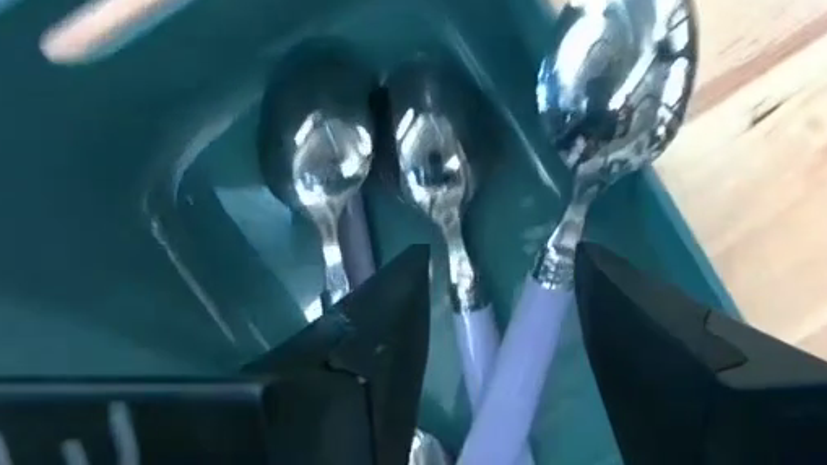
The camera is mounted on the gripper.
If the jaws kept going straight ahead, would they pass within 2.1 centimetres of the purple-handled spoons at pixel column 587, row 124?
no

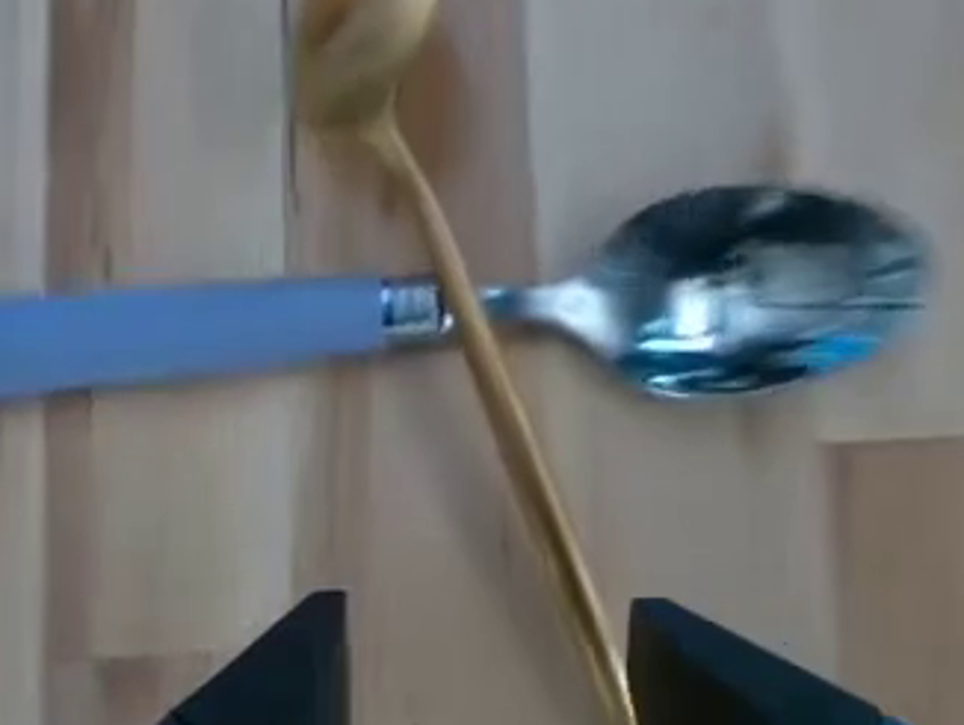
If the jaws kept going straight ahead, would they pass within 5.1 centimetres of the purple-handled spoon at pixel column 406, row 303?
yes

